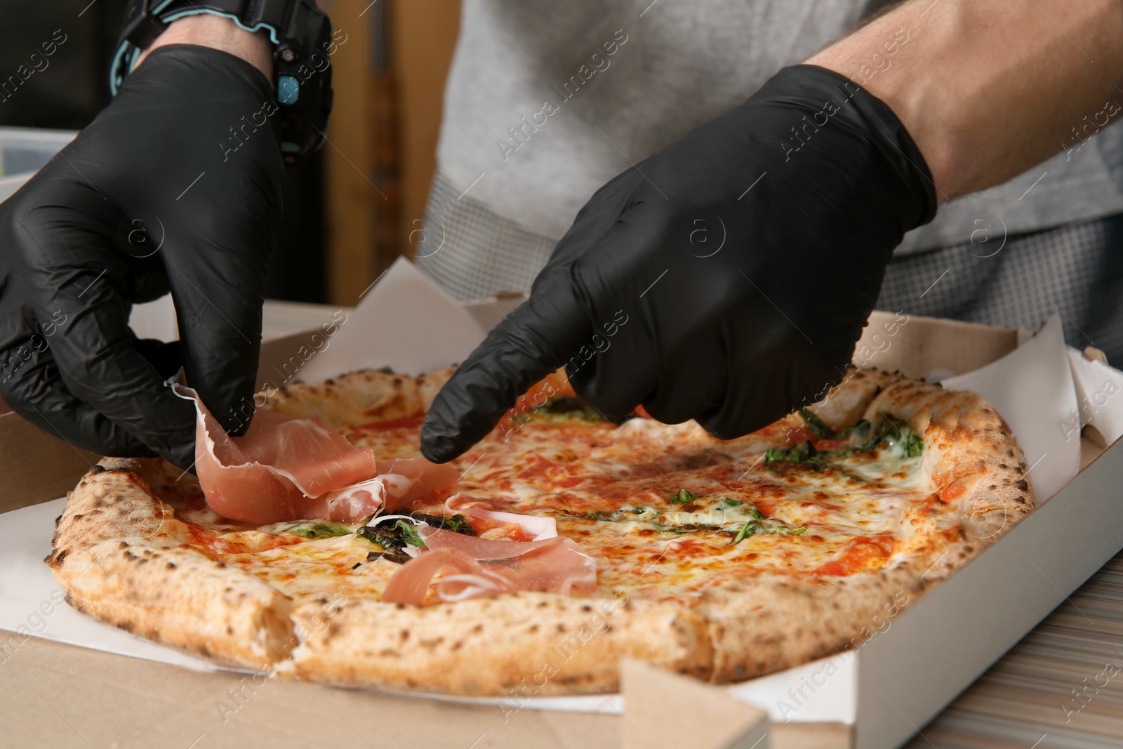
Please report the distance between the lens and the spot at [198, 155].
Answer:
about 50.2 cm
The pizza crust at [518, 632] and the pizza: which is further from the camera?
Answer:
the pizza
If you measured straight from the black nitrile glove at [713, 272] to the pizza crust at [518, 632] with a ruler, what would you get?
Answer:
about 12.5 cm
